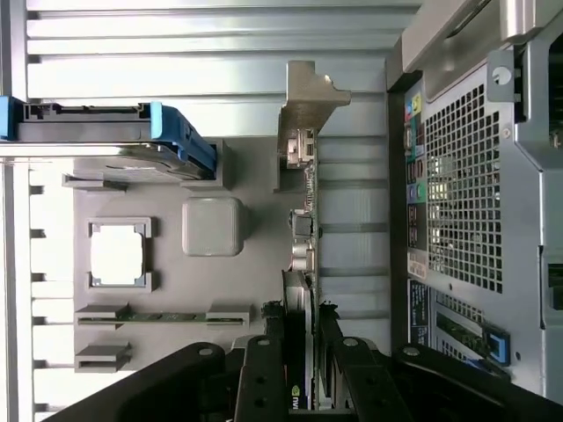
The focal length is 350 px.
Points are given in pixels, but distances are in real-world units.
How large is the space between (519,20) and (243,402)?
0.615 feet

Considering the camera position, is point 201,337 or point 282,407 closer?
point 282,407

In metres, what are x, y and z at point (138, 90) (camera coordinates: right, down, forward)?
(-0.129, -0.113, 0.313)

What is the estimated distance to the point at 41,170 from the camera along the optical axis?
0.317 m

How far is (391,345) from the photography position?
0.298 m

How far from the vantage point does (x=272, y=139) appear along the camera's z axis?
0.307 metres

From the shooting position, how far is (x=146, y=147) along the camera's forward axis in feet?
0.524

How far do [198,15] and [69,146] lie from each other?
216mm

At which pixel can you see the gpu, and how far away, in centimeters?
(302, 237), 15.6 centimeters

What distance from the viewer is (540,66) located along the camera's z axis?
6.28 inches

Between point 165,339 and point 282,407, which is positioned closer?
point 282,407

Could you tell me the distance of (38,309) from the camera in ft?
1.039

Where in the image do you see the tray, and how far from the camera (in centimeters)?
[212,299], 30.4 centimeters

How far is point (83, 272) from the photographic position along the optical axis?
0.984 feet

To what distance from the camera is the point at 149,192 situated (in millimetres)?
304

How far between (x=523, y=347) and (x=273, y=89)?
261mm

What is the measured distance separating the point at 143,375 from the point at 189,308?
0.739 ft

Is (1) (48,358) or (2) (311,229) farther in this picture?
(1) (48,358)

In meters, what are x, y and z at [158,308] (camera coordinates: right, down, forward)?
(-0.107, 0.082, 0.304)

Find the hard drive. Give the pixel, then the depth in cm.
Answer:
(88, 112), 15.7 cm
